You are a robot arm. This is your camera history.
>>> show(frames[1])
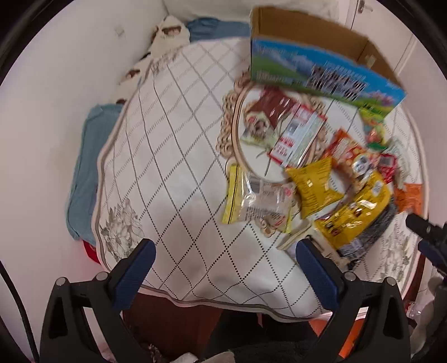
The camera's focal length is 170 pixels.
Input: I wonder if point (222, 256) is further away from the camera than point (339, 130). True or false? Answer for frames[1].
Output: true
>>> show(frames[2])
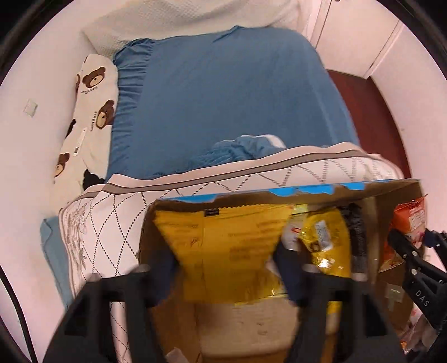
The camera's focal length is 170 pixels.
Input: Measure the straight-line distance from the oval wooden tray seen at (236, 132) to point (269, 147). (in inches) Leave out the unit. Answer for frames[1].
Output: 2.3
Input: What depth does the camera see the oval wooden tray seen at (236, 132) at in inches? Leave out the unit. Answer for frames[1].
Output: 10.5
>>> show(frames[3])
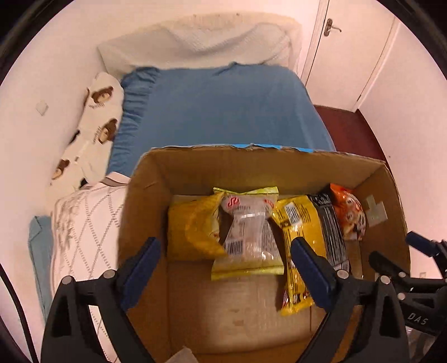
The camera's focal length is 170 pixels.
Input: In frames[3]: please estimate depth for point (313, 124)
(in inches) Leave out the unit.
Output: 28.4
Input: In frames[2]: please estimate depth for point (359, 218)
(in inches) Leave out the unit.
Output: 6.3
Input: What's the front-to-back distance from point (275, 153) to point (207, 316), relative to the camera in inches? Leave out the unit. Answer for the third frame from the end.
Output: 25.9
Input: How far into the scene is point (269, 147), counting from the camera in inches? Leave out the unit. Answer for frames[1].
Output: 9.9
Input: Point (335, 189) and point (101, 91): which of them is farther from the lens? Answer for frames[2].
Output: point (101, 91)
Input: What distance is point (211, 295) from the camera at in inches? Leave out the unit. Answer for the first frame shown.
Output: 12.1
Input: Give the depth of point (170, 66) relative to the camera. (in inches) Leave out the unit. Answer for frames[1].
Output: 13.5
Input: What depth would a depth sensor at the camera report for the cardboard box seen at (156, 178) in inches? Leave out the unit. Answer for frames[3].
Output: 6.8
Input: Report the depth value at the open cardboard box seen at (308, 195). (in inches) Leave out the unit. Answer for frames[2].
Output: 4.1
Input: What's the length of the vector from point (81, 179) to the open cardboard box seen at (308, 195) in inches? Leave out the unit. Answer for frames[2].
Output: 30.2
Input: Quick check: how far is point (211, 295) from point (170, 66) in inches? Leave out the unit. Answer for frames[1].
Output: 21.1
